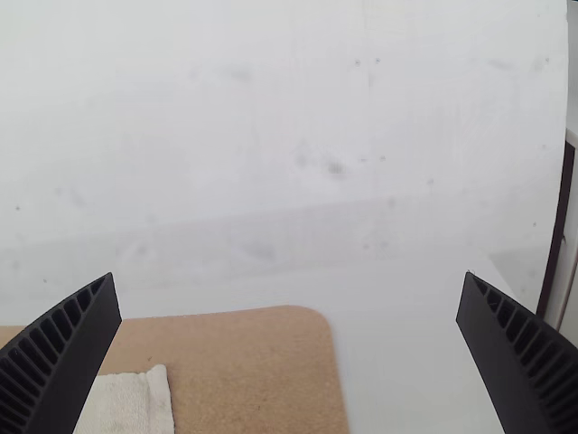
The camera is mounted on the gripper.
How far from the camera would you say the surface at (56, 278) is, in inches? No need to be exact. I'd estimate 34 in.
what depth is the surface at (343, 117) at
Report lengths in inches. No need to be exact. 29 in.
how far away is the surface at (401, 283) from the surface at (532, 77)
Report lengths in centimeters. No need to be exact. Just about 51 cm.
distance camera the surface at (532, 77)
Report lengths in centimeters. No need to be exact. 73 cm or so.
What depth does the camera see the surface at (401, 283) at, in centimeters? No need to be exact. Approximately 47 cm.
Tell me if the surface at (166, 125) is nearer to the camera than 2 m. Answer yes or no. yes
